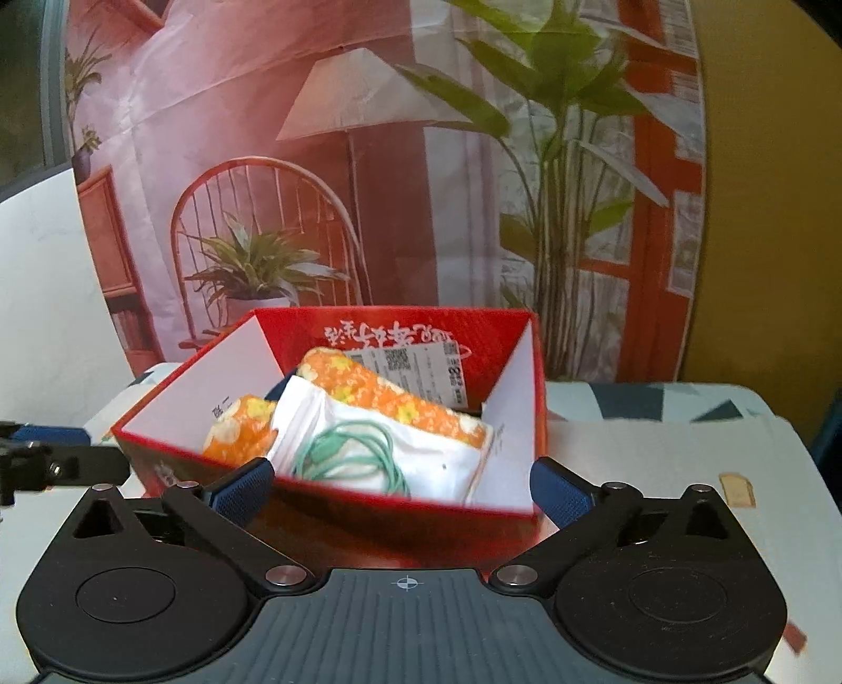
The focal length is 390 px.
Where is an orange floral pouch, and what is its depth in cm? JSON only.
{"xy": [395, 400], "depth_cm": 31.4}
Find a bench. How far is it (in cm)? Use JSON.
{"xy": [658, 442], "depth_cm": 34.7}
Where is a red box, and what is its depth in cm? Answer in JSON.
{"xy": [369, 503], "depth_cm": 18.2}
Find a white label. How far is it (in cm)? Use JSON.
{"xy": [416, 369], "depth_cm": 40.1}
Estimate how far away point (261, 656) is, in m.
0.037
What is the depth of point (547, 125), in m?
0.411
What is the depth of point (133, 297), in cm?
75.3
